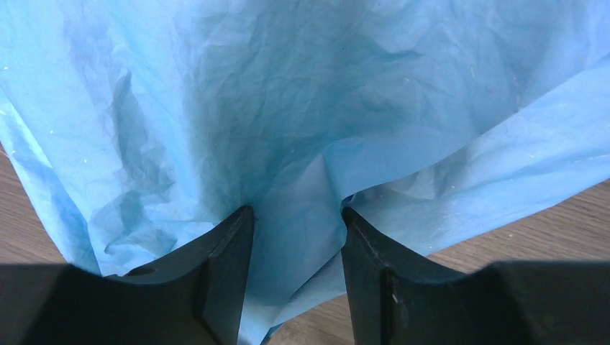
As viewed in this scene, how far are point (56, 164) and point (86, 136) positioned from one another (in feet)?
0.07

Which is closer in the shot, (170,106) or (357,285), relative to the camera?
(357,285)

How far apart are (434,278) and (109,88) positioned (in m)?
0.14

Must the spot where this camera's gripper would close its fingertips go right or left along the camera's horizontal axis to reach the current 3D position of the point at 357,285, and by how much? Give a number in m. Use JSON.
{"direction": "right", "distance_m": 0.022}

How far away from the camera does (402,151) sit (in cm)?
13.1

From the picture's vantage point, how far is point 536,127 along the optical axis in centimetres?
12.6

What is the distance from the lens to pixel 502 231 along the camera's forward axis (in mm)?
140

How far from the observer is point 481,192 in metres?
0.14

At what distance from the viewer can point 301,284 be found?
0.14 metres

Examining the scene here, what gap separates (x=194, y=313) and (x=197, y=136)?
8.1 centimetres

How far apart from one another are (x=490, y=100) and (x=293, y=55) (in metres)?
0.08

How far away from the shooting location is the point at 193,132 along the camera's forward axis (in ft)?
0.42

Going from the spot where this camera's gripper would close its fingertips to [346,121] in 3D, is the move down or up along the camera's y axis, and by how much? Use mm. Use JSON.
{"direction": "up", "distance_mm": 41}

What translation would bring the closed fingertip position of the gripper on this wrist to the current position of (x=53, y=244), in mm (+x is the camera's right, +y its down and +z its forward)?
(-156, 26, 48)

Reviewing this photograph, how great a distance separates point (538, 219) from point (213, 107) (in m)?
0.15

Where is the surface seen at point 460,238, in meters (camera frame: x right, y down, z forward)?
(0.072, 0.028, 0.140)

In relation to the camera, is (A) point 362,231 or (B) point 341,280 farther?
(B) point 341,280

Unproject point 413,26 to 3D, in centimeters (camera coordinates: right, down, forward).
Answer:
(4.4, -5.9, 12.1)

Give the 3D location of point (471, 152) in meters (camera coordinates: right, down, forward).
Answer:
(0.073, -0.010, 0.132)

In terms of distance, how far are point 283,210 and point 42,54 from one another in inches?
4.86

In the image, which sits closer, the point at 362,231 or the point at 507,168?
the point at 362,231

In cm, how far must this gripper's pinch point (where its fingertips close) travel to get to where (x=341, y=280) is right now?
4.0

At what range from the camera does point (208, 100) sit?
0.416ft

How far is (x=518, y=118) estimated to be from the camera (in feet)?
0.41

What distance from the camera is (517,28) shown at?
11.6 centimetres
